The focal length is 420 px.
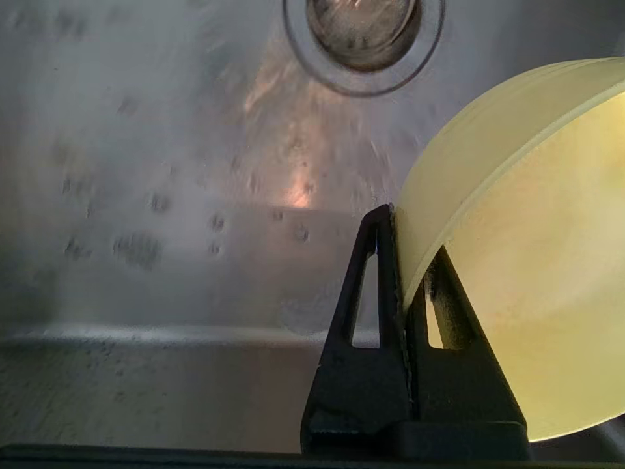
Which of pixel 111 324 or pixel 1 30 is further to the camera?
pixel 111 324

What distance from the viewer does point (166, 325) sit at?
34.0 cm

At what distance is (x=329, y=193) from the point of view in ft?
1.081

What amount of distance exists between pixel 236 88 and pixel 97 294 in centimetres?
18.0

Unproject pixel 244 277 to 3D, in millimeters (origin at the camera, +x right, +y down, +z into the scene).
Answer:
(-53, 34, 340)

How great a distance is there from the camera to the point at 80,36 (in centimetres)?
26.2

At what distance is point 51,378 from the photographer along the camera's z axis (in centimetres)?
29.5

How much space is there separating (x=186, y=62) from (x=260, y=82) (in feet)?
0.155

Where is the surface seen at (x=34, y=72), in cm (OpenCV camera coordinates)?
(-16.3, -9.5, 26.5)

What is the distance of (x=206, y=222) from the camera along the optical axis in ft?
1.049

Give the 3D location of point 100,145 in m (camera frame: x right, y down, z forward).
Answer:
(-0.136, -0.057, 0.287)

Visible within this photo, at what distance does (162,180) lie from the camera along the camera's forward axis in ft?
0.993

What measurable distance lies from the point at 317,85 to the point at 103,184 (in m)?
0.159

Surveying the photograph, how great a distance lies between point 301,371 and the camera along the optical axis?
1.131 feet

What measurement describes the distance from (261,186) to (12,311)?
19.2cm

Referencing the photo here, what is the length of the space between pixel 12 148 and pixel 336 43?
0.708 feet

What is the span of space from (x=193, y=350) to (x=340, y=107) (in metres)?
0.217

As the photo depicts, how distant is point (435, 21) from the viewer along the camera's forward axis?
29.3 centimetres

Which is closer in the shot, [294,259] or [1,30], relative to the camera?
[1,30]

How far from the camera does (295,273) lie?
348mm
